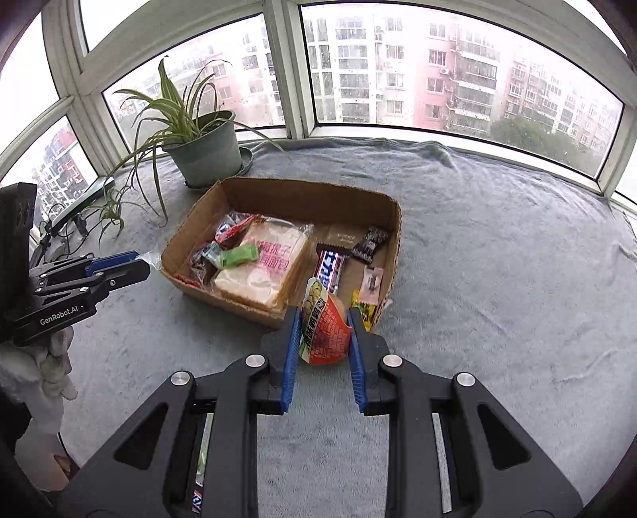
the depth at the point at [299, 205]? -> 33.0 centimetres
The point at [519, 254] and the point at [421, 415]: which of them is farther from the lens? -> the point at [519, 254]
Which is the far one, the point at [180, 301] or the point at [268, 206]? -> the point at [268, 206]
